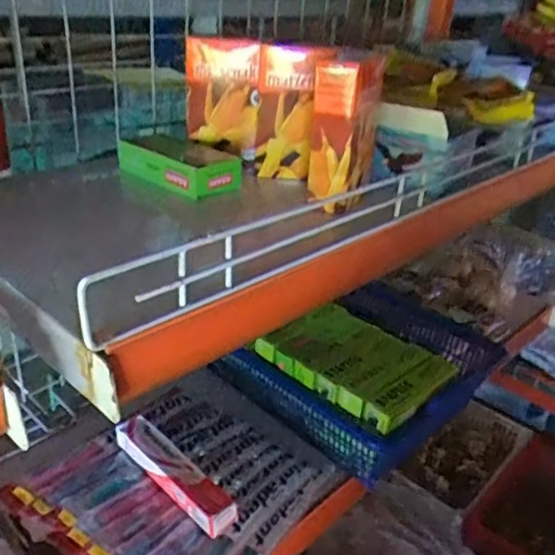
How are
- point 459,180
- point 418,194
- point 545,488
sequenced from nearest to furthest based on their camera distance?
point 418,194, point 459,180, point 545,488

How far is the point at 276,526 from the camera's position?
564 millimetres

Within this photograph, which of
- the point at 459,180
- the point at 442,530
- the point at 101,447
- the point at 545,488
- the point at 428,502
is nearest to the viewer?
the point at 459,180

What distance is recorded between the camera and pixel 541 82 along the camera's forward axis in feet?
3.660

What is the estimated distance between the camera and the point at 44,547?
1.755 feet

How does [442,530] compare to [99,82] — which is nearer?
[99,82]

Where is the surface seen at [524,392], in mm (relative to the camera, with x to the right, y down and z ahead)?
(472, 221, 1115)

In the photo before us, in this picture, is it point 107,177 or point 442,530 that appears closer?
point 107,177

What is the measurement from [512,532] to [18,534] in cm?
134.4

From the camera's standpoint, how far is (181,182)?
53.1 cm

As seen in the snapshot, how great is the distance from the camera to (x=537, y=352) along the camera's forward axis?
3.673 feet

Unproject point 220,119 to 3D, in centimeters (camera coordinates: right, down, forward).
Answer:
(-5.9, -16.3, 60.3)

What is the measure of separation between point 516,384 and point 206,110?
0.821 metres

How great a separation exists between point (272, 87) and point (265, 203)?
0.366 feet

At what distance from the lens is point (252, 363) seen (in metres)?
0.658

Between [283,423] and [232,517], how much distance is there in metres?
0.172

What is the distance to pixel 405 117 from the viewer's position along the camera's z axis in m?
0.551

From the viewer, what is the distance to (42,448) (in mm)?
636

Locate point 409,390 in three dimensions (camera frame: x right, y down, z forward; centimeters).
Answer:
(13.7, 11.7, 60.5)

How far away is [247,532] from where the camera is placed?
54.9 cm

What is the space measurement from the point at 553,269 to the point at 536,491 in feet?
2.056

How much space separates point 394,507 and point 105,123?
1114 mm

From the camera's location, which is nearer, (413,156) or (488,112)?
(413,156)
